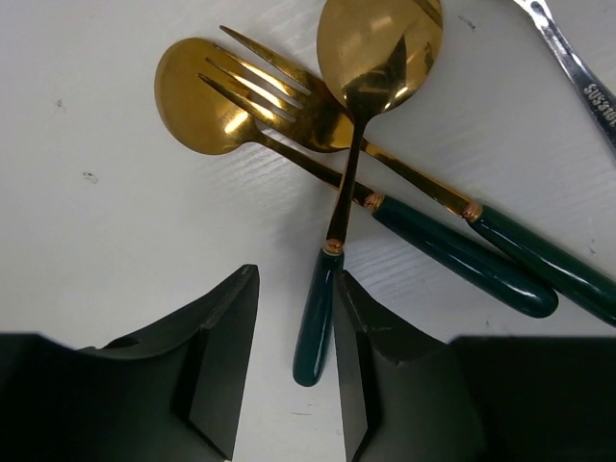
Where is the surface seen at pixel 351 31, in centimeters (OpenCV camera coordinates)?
(1.4, -6.7, 12.3)

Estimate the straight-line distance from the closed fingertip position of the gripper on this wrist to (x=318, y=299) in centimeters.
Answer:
2.3

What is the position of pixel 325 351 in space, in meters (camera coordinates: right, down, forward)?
(0.009, 0.057, 0.183)

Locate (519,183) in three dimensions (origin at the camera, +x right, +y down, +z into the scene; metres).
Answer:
(0.079, -0.019, 0.140)

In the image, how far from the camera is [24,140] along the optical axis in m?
0.17

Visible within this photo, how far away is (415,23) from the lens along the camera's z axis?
0.12m

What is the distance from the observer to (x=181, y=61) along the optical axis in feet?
0.46

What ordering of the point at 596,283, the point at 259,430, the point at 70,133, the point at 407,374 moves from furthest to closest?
1. the point at 259,430
2. the point at 70,133
3. the point at 596,283
4. the point at 407,374

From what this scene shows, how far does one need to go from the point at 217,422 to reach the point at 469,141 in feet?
0.40

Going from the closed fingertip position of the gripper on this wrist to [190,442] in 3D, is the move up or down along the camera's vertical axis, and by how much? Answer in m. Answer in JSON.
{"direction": "down", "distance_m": 0.024}

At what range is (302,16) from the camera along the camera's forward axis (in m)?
0.13

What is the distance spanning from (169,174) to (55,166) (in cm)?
5.9

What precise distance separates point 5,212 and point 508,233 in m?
0.24

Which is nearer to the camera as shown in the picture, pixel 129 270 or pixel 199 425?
pixel 199 425

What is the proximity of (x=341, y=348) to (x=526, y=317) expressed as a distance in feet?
0.33

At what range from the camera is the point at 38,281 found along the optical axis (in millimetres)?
211

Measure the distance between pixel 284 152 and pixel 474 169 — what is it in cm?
7.2

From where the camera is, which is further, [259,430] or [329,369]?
[259,430]

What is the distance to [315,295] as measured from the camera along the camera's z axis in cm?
16.6

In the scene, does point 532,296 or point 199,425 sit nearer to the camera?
point 199,425

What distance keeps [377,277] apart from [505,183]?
0.210 feet

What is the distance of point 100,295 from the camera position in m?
0.21

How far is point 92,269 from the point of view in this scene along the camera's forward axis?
20.0 cm

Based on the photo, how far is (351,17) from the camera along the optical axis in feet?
0.40

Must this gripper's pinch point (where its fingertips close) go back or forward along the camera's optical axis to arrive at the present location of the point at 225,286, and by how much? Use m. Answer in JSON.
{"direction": "back", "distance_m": 0.030}

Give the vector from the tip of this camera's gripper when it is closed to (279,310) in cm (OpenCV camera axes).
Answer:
(-0.8, 2.1, 3.7)

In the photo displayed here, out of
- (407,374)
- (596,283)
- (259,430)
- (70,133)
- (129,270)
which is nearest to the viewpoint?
(407,374)
